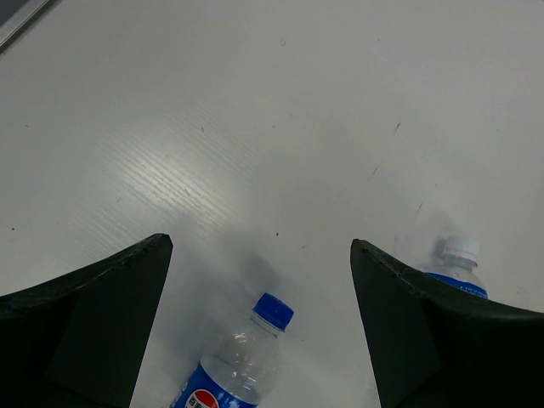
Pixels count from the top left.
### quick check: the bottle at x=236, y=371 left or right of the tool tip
To center on the bottle at x=236, y=371, the arm must translate left.

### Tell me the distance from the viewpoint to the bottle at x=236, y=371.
From where the picture was taken, the bottle at x=236, y=371 is about 25.2 centimeters away.

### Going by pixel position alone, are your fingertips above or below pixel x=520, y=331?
The fingertips appear above pixel x=520, y=331 in the 2D image.

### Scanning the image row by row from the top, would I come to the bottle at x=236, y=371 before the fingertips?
No.

